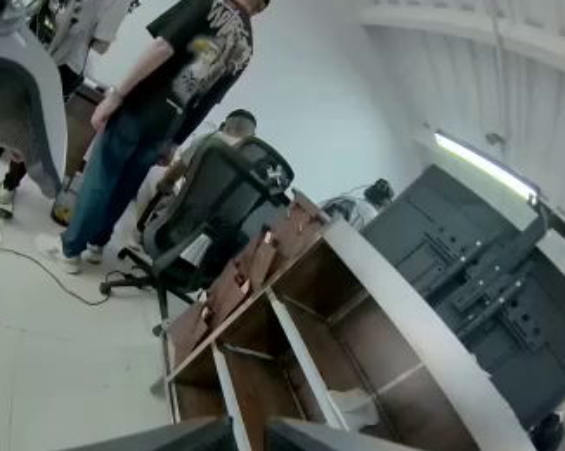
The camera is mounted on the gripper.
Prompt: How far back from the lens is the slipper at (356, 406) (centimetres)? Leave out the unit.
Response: 56.1

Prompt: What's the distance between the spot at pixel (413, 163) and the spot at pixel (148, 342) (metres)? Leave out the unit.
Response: 3.759

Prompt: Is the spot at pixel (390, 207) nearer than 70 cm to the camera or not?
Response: No

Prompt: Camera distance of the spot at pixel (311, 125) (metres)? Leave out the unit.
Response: 2.739

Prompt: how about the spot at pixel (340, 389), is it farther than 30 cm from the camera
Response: Yes

